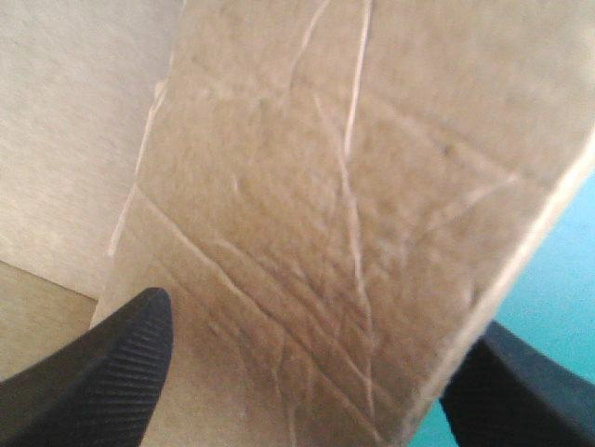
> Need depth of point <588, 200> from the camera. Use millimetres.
It's 174 millimetres away.
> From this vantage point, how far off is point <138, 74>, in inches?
7.1 inches, roughly.
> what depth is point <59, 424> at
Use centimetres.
Around 6.8 centimetres.
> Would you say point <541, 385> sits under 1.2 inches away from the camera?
No
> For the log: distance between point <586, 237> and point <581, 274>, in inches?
Around 0.6 inches.
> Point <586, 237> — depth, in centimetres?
About 17.8 centimetres from the camera.
